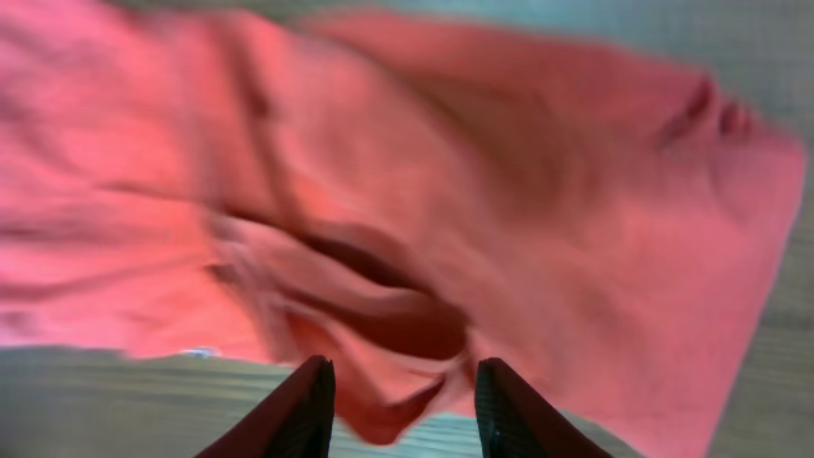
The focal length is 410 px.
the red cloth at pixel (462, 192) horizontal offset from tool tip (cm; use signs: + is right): 2.6
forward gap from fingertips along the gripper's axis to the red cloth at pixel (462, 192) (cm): 10.4
